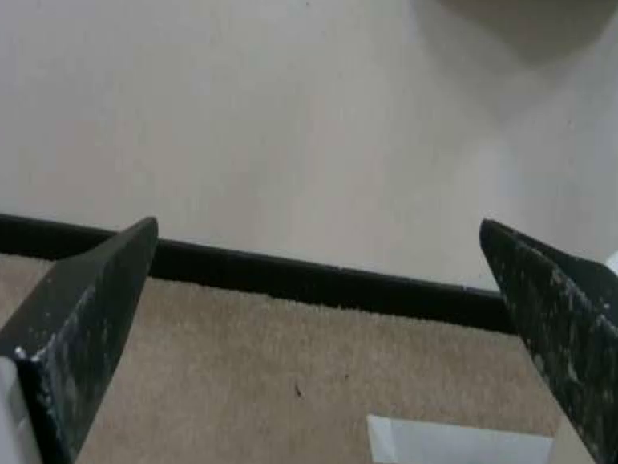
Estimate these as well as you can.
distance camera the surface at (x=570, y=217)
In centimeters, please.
56.8 centimeters
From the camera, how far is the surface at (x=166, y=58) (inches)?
18.8 inches
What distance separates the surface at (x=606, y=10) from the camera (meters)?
0.473 meters
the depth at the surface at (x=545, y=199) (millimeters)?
558 millimeters
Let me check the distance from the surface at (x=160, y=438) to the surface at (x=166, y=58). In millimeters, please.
337 millimeters
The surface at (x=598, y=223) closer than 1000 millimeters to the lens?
Yes
